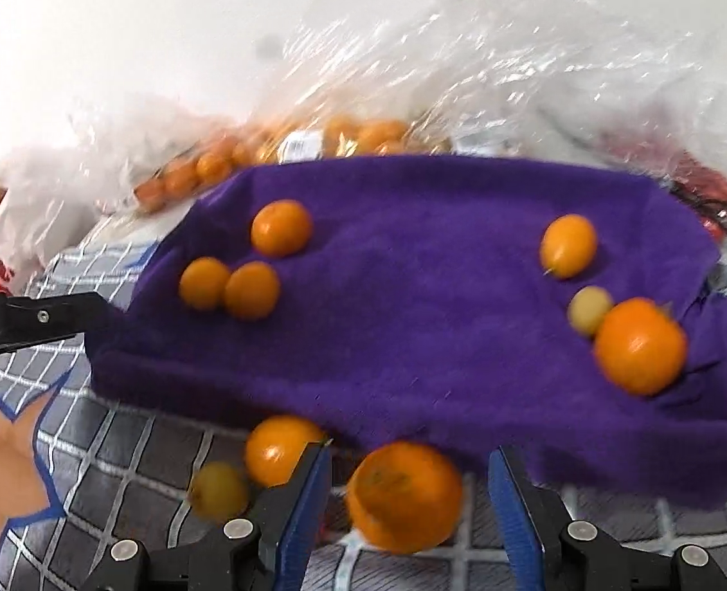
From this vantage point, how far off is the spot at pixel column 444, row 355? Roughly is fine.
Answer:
19 cm
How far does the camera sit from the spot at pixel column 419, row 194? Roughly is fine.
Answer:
29 cm
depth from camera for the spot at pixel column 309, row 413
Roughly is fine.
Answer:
15 cm
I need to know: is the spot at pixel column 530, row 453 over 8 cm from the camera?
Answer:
yes
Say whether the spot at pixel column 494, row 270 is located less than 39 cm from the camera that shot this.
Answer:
yes
